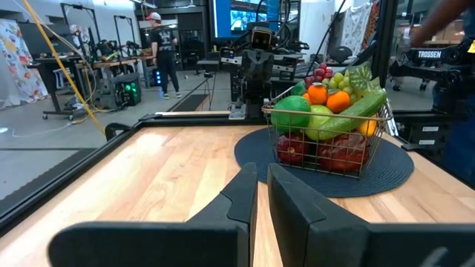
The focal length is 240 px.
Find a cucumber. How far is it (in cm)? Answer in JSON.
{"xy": [367, 107], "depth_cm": 42.9}
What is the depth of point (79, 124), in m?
3.794
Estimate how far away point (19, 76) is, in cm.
456.8
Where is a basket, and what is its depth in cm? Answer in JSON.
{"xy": [315, 159], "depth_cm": 45.8}
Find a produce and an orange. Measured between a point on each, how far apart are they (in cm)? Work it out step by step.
Produce: at (286, 121), depth ≈ 44.0 cm
Orange: at (317, 91), depth ≈ 47.8 cm
Difference in the image plane ≈ 9.3 cm
Depth difference = 47.8 − 44.0 = 3.8 cm
Distance = √(difference in the image plane² + depth difference²) = √(9.3² + 3.8²) = 10.0 cm
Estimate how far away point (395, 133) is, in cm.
63.2
